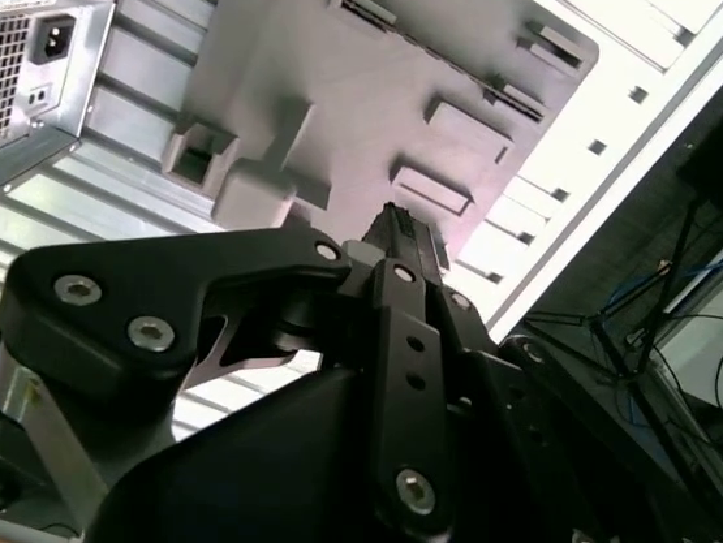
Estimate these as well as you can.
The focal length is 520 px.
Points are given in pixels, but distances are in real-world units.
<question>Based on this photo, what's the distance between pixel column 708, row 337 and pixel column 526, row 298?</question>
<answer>Around 45.4 inches.</answer>
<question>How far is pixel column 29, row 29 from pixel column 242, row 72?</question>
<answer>Around 4.5 inches.</answer>
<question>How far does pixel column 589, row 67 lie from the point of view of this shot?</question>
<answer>Around 12.3 inches.</answer>
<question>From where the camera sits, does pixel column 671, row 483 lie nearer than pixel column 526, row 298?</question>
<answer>Yes.</answer>
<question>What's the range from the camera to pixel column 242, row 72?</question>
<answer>Around 12.7 inches.</answer>
